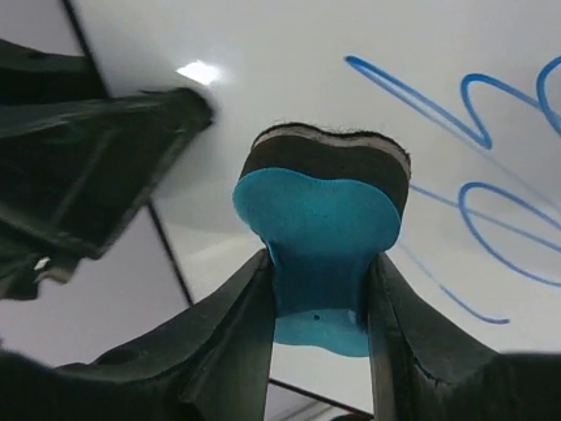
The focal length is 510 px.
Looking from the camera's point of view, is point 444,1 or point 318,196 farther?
point 444,1

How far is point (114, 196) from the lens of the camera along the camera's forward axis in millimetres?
213

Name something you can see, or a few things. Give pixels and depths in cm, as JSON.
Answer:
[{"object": "blue eraser", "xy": [320, 227], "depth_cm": 10.8}, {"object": "blue writing", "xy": [523, 206], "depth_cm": 16.4}]

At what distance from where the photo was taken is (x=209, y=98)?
0.183 meters

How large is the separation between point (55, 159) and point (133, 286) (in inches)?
21.47

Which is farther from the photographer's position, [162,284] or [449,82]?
[162,284]

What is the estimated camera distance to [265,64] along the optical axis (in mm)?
166

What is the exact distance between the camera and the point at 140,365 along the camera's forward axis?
72 mm

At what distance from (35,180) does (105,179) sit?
0.028 m

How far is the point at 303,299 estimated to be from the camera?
122mm

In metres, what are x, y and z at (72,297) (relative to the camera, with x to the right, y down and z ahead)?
(-0.267, 0.113, 0.699)

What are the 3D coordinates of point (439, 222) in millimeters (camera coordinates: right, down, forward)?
(59, 4, 186)

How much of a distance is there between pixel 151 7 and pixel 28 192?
94mm

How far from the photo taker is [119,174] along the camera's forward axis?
0.675 feet

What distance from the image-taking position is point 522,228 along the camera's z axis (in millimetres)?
169

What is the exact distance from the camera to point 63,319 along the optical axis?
706mm

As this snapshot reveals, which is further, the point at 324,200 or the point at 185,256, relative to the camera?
the point at 185,256

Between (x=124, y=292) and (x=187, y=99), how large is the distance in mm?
589
